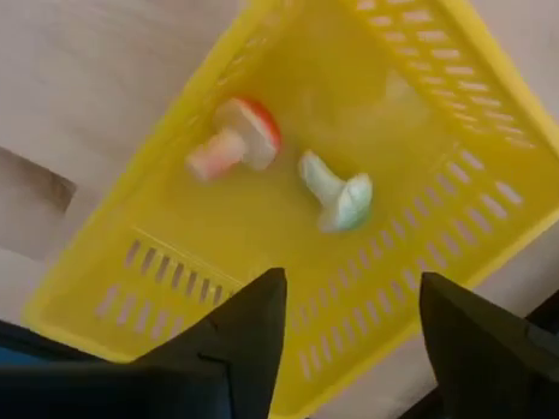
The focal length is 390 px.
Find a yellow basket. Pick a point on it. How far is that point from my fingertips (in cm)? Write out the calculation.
Where the fingertips would meet: pixel (360, 285), depth ≈ 10.9 cm
Yellow basket: pixel (384, 78), depth ≈ 14.9 cm
Ahead = object depth - fingertip depth = 14.9 - 10.9 = 4.0 cm
Right of the fingertips ≈ 1.3 cm
Down from the fingertips ≈ -7.2 cm
Straight-line distance = √(ahead² + right² + down²) = √(4.0² + 1.3² + (-7.2)²) = 8.3 cm
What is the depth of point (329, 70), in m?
0.14
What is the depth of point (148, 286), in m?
0.15
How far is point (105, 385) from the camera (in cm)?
3.5
